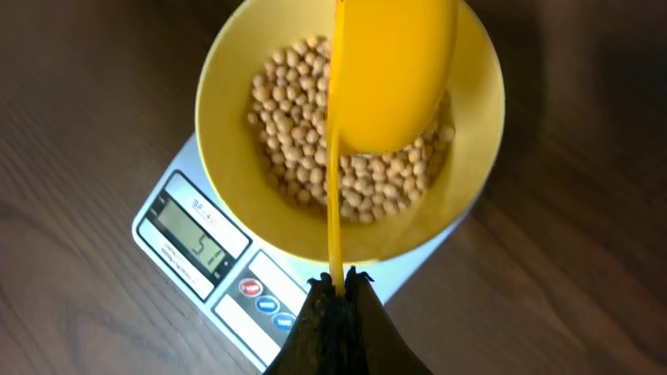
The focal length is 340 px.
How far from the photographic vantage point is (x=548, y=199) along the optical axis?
191mm

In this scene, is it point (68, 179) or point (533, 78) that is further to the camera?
point (68, 179)

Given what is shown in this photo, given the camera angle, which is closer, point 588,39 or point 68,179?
point 588,39

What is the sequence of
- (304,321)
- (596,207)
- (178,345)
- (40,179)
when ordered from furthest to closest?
(40,179) > (178,345) > (596,207) > (304,321)

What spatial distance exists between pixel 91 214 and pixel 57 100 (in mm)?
91

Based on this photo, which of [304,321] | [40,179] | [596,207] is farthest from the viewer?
[40,179]

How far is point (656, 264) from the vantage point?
18.1cm

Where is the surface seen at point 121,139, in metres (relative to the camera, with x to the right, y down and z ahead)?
(-0.151, -0.034, 0.243)

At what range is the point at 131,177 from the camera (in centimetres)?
24.1

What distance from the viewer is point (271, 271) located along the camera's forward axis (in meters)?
0.198

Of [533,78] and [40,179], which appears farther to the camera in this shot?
[40,179]

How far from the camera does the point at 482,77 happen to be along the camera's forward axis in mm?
124

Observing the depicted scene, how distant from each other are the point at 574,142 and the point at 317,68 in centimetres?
15.0

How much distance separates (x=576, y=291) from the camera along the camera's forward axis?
0.188 meters

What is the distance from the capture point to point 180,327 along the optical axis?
232mm

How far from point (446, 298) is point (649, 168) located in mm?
131

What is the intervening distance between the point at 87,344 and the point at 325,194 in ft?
0.736

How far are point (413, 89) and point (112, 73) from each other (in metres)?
0.243

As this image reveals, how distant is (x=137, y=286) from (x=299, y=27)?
0.208 metres

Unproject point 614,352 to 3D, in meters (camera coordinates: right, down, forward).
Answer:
(0.156, 0.092, 0.184)

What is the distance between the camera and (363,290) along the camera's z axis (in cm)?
8.3

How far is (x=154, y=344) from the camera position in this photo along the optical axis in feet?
0.773

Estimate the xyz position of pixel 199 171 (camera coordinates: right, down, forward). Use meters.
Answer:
(-0.080, -0.009, 0.207)
